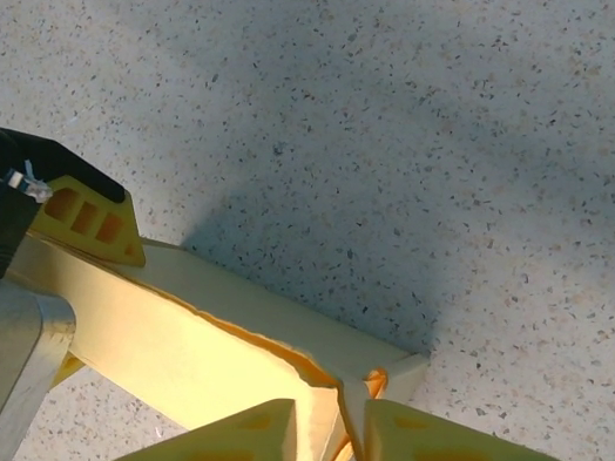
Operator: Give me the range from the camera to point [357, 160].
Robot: 9.6 inches
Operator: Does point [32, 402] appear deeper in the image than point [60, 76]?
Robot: no
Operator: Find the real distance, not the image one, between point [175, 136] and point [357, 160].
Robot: 4.6 inches
